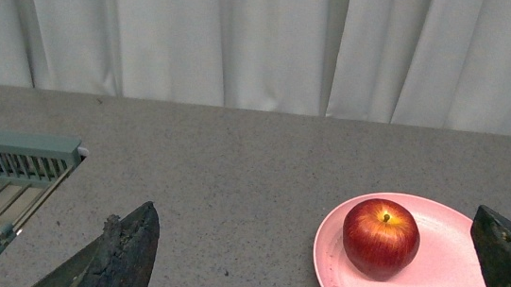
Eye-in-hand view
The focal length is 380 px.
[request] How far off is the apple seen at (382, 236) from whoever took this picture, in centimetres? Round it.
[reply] 38 cm.
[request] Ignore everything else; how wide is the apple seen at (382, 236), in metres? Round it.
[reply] 0.08 m.
